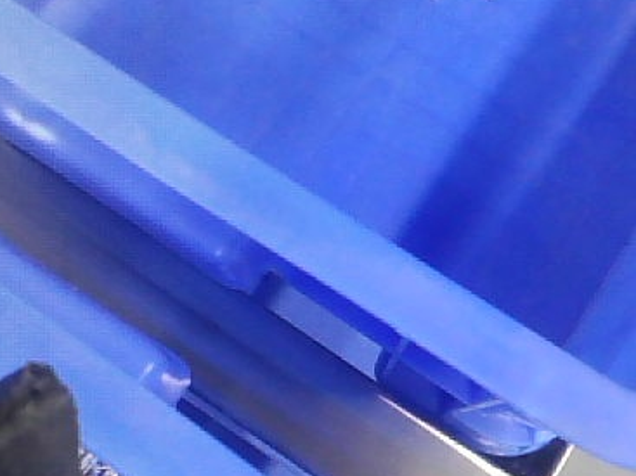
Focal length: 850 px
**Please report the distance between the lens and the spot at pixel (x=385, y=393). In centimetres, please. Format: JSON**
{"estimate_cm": 30.2}

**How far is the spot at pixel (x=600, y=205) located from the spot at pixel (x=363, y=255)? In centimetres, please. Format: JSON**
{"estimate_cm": 19.0}

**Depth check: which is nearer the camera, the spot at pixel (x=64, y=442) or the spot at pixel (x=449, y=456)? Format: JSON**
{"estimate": "spot at pixel (x=64, y=442)"}

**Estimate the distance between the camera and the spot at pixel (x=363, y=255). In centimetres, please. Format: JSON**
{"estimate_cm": 18.6}

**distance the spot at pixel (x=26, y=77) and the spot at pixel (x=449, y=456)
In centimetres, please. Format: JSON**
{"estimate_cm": 18.2}

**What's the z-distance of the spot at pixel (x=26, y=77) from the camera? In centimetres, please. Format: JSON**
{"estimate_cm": 20.0}

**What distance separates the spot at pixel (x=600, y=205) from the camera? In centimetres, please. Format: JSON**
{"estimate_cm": 34.2}

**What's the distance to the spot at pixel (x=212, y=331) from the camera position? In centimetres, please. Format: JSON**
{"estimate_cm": 31.8}

